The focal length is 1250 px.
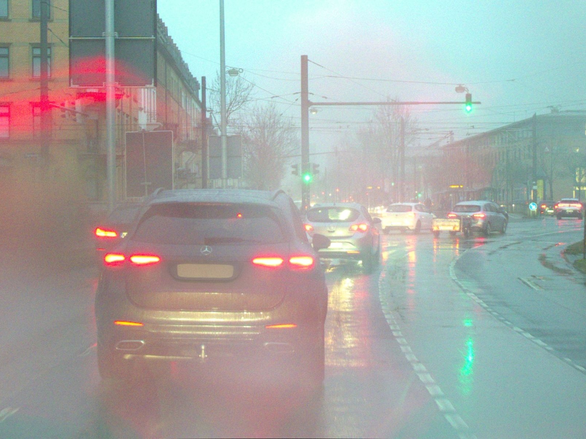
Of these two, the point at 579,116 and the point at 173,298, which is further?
the point at 579,116

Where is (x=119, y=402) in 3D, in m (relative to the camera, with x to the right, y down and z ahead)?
(-1.27, 1.33, 9.14)

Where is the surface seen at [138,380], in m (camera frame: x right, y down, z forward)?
(-1.13, 1.17, 9.16)

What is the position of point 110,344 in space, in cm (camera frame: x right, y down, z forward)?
(-134, 91, 920)

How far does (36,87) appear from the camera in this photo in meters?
71.5

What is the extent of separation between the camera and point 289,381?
919 centimetres

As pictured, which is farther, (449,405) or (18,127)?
(18,127)

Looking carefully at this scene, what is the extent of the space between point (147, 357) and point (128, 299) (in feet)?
1.49

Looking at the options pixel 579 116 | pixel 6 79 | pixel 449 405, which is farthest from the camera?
pixel 6 79

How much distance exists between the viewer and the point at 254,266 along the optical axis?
9.31m

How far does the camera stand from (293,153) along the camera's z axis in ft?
30.9

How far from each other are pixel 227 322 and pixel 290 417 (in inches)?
33.1

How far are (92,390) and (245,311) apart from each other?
126 centimetres

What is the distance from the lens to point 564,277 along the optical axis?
30942 millimetres

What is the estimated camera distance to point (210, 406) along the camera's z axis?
361 inches

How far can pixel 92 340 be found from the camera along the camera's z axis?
9183 millimetres

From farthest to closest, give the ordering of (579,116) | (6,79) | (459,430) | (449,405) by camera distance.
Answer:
(6,79)
(579,116)
(449,405)
(459,430)

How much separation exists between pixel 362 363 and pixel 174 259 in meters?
1.58

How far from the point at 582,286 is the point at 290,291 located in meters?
22.6

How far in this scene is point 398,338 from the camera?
362 inches

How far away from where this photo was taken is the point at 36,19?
71520mm

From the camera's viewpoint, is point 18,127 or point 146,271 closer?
point 146,271

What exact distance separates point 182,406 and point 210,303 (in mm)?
778
